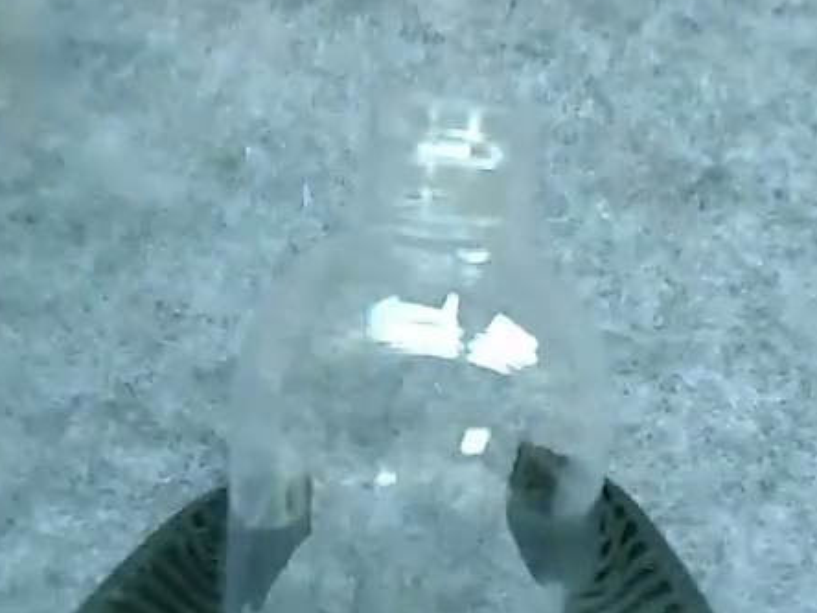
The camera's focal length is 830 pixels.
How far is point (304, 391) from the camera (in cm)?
13.6
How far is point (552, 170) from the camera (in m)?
0.152
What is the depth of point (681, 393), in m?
0.148
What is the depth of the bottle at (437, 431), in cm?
14.1
